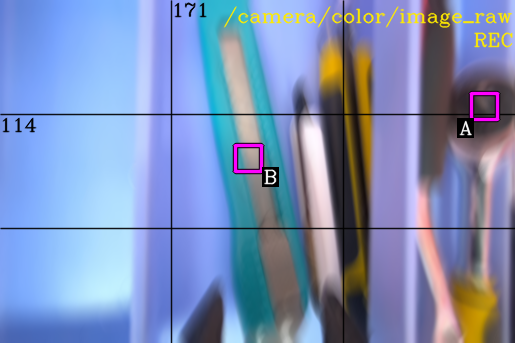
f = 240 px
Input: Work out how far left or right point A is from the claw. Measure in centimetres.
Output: It's 9.0 cm to the right.
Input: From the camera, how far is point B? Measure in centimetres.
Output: About 10.6 cm.
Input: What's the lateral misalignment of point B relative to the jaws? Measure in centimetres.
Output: Approximately 0.8 cm to the left.
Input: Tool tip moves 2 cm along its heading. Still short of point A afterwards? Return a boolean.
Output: True
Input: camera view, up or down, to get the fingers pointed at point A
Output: Shift up.
